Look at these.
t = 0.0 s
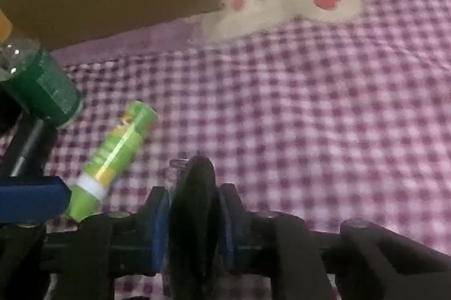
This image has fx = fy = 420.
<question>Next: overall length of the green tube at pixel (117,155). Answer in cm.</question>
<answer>roughly 6.5 cm</answer>
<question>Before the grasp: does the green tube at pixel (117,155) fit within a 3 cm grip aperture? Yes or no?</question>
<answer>yes</answer>
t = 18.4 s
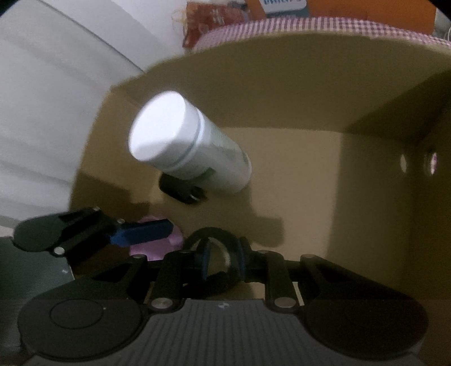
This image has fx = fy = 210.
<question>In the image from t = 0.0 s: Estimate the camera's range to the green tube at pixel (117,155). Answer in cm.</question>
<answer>roughly 18.8 cm</answer>
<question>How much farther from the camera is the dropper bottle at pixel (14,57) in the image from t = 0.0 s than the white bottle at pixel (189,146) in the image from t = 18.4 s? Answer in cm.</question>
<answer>7.1 cm</answer>
